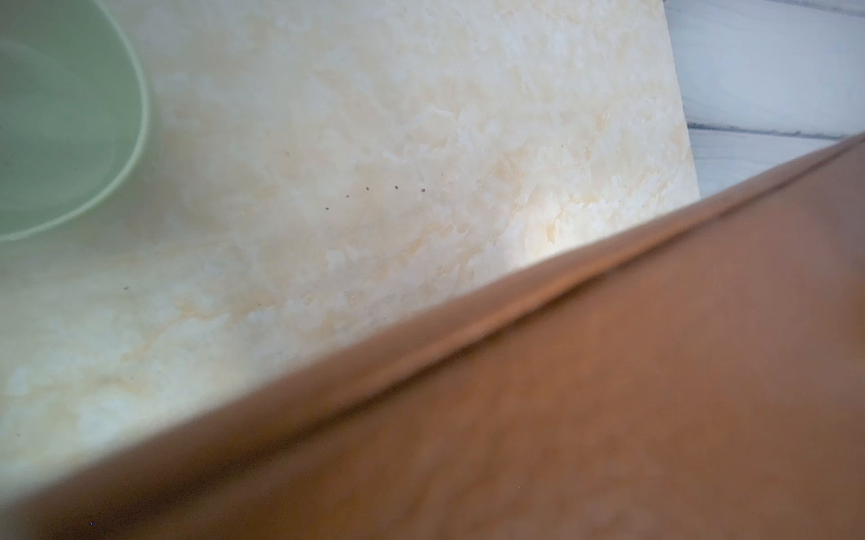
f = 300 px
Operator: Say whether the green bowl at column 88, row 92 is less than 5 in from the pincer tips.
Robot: No.
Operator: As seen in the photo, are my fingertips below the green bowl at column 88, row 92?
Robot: Yes.
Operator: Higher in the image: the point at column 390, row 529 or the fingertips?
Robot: The fingertips.
